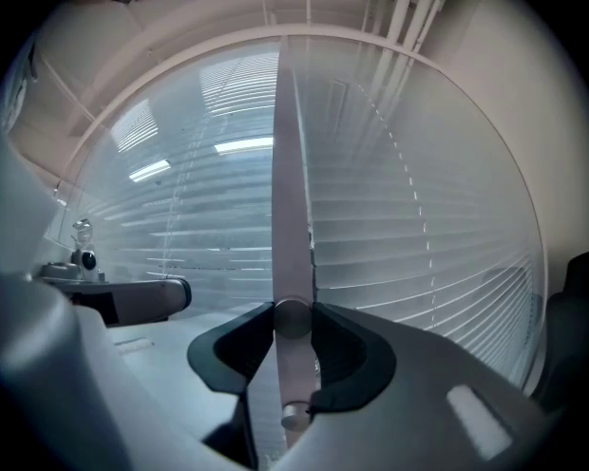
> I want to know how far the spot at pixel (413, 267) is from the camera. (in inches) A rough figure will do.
Depth: 5 in.
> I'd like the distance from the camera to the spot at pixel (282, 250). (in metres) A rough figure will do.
Its depth is about 0.11 m.
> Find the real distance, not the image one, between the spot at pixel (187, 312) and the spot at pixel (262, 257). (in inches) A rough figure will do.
Around 5 in, point to point.
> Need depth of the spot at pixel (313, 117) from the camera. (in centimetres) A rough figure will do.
Looks like 19 cm.
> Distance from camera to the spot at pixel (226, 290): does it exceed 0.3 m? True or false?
False.
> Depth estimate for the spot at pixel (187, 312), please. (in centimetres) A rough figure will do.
About 14 cm.
